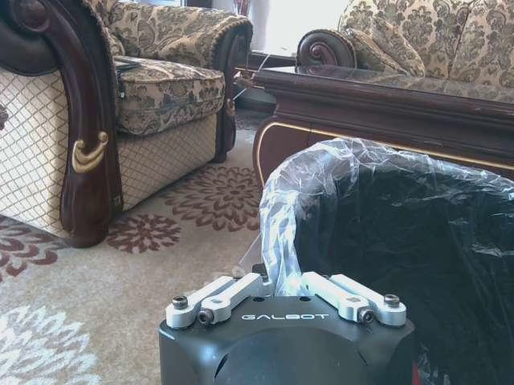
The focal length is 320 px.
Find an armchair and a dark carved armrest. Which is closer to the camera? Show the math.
Armchair: at (97, 135), depth ≈ 79.8 cm
Dark carved armrest: at (324, 46), depth ≈ 170.9 cm
Compare the depths: 79.8 < 170.9
Closer: armchair
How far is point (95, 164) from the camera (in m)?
0.807
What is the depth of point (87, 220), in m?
0.844
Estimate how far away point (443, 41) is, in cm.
200.7
